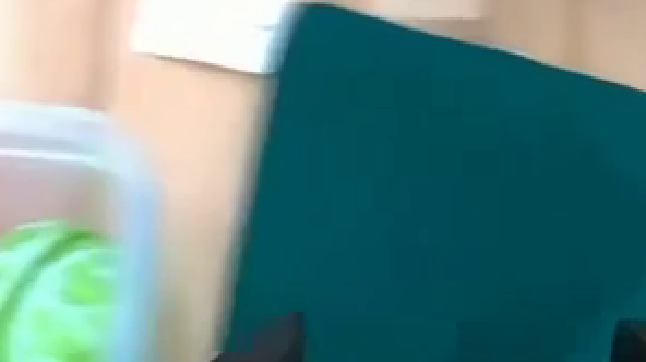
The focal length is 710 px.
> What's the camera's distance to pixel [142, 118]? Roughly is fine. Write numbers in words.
two hundred fifty-eight millimetres
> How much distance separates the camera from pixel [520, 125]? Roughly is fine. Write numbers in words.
two hundred thirty-seven millimetres
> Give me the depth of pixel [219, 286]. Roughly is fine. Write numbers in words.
two hundred thirty-seven millimetres
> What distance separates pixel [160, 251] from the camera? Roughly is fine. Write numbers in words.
two hundred forty-four millimetres
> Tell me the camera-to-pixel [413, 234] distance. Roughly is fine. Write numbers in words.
two hundred thirty-one millimetres
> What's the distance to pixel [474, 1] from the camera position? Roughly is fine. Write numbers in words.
two hundred fifty-seven millimetres
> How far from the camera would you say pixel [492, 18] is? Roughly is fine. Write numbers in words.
two hundred fifty-four millimetres
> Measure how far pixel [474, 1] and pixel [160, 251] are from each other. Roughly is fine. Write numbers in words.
one hundred forty-one millimetres
